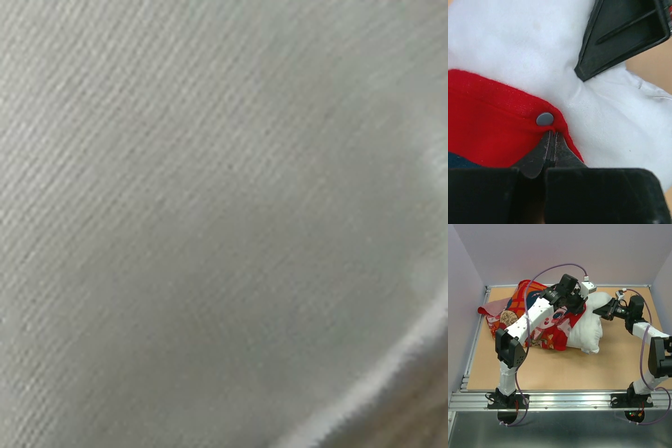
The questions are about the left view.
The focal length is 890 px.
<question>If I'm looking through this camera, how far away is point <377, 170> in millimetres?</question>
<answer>Looks like 74 millimetres.</answer>
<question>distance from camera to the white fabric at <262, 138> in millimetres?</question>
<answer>That's 72 millimetres.</answer>
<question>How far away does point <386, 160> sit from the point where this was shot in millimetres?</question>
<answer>Roughly 74 millimetres from the viewpoint.</answer>
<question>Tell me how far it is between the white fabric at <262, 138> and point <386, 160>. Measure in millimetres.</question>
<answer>That's roughly 10 millimetres.</answer>
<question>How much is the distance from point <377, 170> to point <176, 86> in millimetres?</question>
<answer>I'd say 18 millimetres.</answer>
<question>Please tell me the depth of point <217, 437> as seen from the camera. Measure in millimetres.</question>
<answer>It's roughly 76 millimetres from the lens.</answer>
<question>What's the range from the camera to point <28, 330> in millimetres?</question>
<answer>Depth: 71 millimetres.</answer>
